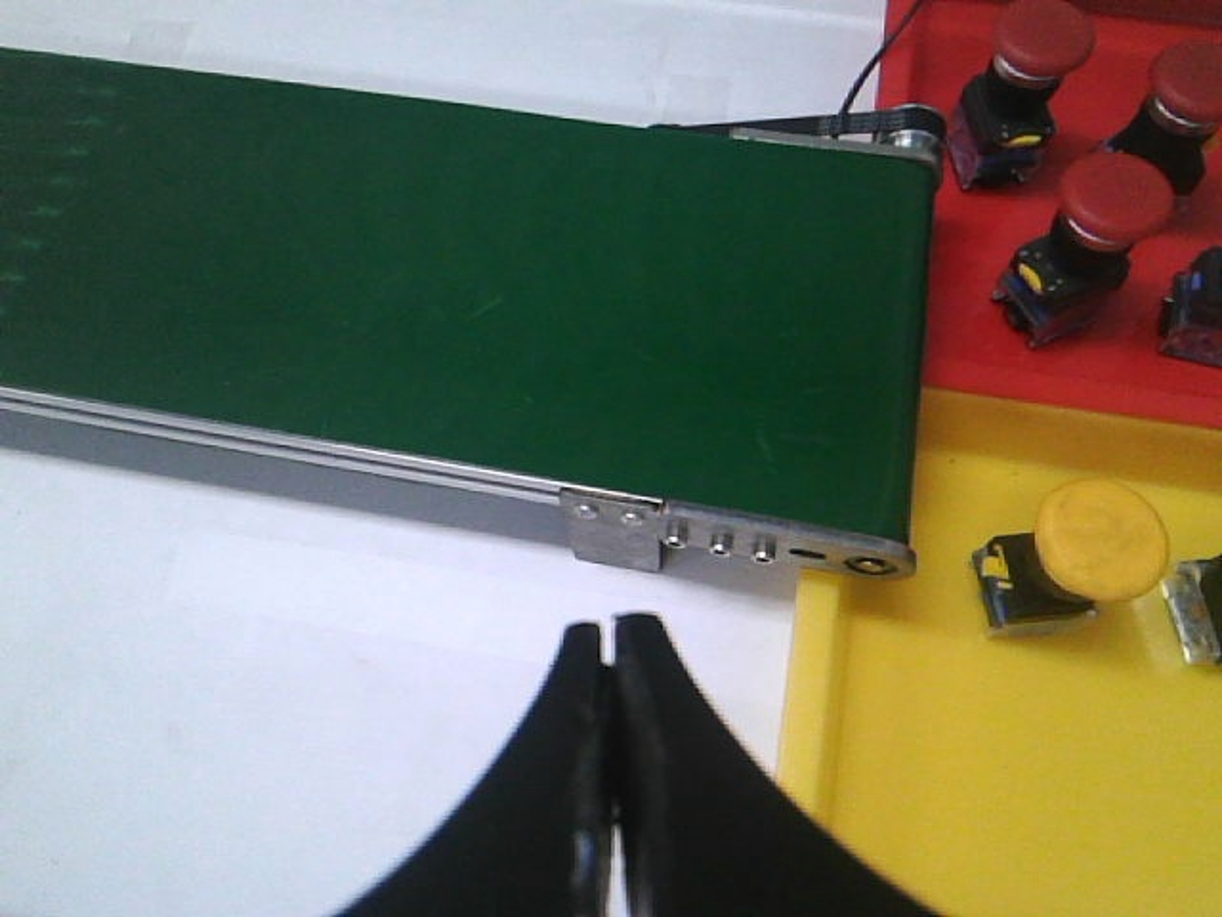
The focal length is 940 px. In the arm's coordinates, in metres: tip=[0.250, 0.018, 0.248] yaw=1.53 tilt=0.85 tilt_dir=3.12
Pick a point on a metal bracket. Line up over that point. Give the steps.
Metal bracket: at (613, 526)
Spot straight below the gripper: (649, 853)
Gap right in the picture ≈ -0.007 m
Gap up in the picture ≈ 0.097 m
Picture right, in the arm's axes = (cos(yaw), sin(yaw)) = (cos(1.53), sin(1.53)) = (0.041, 0.999)
Picture up, in the arm's axes = (-sin(yaw), cos(yaw)) = (-0.999, 0.041)
Move = gap right × picture right + gap up × picture up = -0.007 × (0.041, 0.999) + 0.097 × (-0.999, 0.041) = (-0.097, -0.003) m
Target = tip + move = (0.250, 0.018) + (-0.097, -0.003) = (0.153, 0.015) m
Distance to move = √((-0.097)² + (-0.003)²) = 0.097 m
Already lined up (within 0.02 m)? 0.097 ≥ 0.02, so no
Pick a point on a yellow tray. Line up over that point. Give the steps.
Yellow tray: at (1012, 774)
Spot straight below the gripper: (649, 853)
Gap right in the picture ≈ 0.126 m
Gap up in the picture ≈ 0.022 m
Picture right, in the arm's axes = (cos(yaw), sin(yaw)) = (cos(1.53), sin(1.53)) = (0.041, 0.999)
Picture up, in the arm's axes = (-sin(yaw), cos(yaw)) = (-0.999, 0.041)
Move = gap right × picture right + gap up × picture up = 0.126 × (0.041, 0.999) + 0.022 × (-0.999, 0.041) = (-0.017, 0.127) m
Target = tip + move = (0.250, 0.018) + (-0.017, 0.127) = (0.233, 0.145) m
Distance to move = √((-0.017)² + 0.127²) = 0.128 m
Already lined up (within 0.02 m)? 0.128 ≥ 0.02, so no
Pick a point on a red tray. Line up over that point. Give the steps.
Red tray: at (1110, 367)
Spot straight below the gripper: (649, 853)
Gap right in the picture ≈ 0.194 m
Gap up in the picture ≈ 0.176 m
Picture right, in the arm's axes = (cos(yaw), sin(yaw)) = (cos(1.53), sin(1.53)) = (0.041, 0.999)
Picture up, in the arm's axes = (-sin(yaw), cos(yaw)) = (-0.999, 0.041)
Move = gap right × picture right + gap up × picture up = 0.194 × (0.041, 0.999) + 0.176 × (-0.999, 0.041) = (-0.168, 0.201) m
Target = tip + move = (0.250, 0.018) + (-0.168, 0.201) = (0.082, 0.219) m
Distance to move = √((-0.168)² + 0.201²) = 0.262 m
Already lined up (within 0.02 m)? 0.262 ≥ 0.02, so no
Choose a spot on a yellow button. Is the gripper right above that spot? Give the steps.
Yellow button: at (1100, 539)
Spot straight below the gripper: (649, 853)
Gap right in the picture ≈ 0.138 m
Gap up in the picture ≈ 0.077 m
Picture right, in the arm's axes = (cos(yaw), sin(yaw)) = (cos(1.53), sin(1.53)) = (0.041, 0.999)
Picture up, in the arm's axes = (-sin(yaw), cos(yaw)) = (-0.999, 0.041)
Move = gap right × picture right + gap up × picture up = 0.138 × (0.041, 0.999) + 0.077 × (-0.999, 0.041) = (-0.071, 0.141) m
Target = tip + move = (0.250, 0.018) + (-0.071, 0.141) = (0.179, 0.159) m
Distance to move = √((-0.071)² + 0.141²) = 0.158 m
Lined up (within 0.02 m)? 0.158 ≥ 0.02, so no
